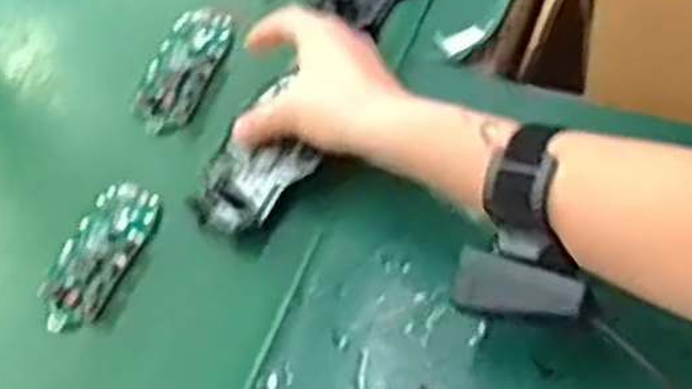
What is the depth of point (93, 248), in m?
0.58
